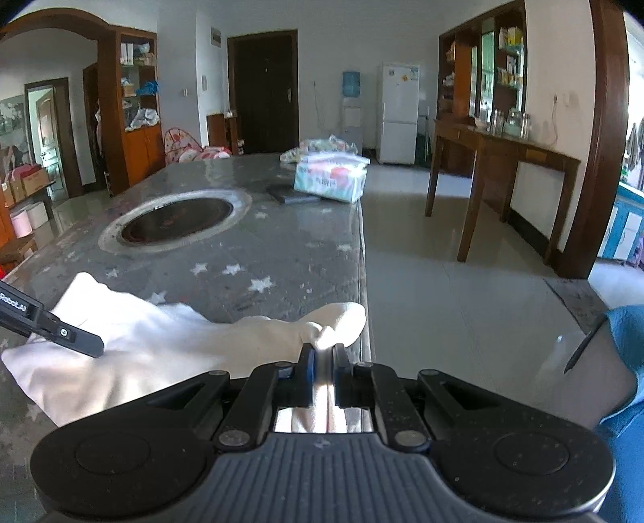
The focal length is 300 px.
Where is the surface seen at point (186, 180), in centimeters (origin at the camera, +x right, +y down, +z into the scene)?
(-39.6, -28.6, 77.5)

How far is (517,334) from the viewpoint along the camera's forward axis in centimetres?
119.5

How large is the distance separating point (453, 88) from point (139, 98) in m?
4.132

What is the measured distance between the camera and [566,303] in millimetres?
1338

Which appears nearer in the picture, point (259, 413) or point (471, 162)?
point (259, 413)

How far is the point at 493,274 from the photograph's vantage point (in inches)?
63.94

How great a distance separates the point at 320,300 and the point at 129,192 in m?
0.771

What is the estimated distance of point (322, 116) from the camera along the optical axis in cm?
395.8

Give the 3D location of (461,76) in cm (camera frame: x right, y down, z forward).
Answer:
(183.3, -265.4, 295.8)

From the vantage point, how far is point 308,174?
54.2 cm

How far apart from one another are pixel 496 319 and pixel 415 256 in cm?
66.6

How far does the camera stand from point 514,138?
55.20 inches

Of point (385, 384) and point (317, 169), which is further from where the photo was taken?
point (317, 169)

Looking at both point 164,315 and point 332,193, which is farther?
point 332,193

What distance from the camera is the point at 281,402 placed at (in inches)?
3.39

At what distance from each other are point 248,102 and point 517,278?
425.9cm

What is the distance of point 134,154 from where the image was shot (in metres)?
2.808

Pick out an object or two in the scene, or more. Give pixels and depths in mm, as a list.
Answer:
- wooden side table (477, 176): 1390 mm
- tissue pack (330, 177): 531 mm
